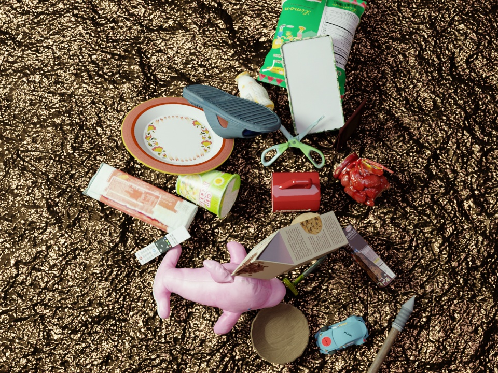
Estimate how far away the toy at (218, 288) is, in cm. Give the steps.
Edges: (152, 287), (285, 288)
Actual size ~ 25.8 cm
Size in the image = sqrt((285 - 152)**2 + (288 - 287)**2) = 133 px
Focal length ~ 480 px
Depth = focal length * actual size / size in the image = 480 * 25.8 / 133 = 93.1 cm
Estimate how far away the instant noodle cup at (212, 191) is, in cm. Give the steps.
Edges: (175, 188), (239, 188)
Actual size ~ 13.3 cm
Size in the image = 239 - 175 = 64 px
Depth = focal length * actual size / size in the image = 480 * 13.3 / 64 = 99.8 cm
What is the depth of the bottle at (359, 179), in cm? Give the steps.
Edges: (346, 156), (387, 189)
Actual size ~ 11.1 cm
Size in the image = sqrt((387 - 346)**2 + (189 - 156)**2) = 53 px
Depth = focal length * actual size / size in the image = 480 * 11.1 / 53 = 100.5 cm
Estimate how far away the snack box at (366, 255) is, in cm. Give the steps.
Edges: (343, 229), (390, 282)
Actual size ~ 14.7 cm
Size in the image = sqrt((390 - 343)**2 + (282 - 229)**2) = 71 px
Depth = focal length * actual size / size in the image = 480 * 14.7 / 71 = 99.4 cm
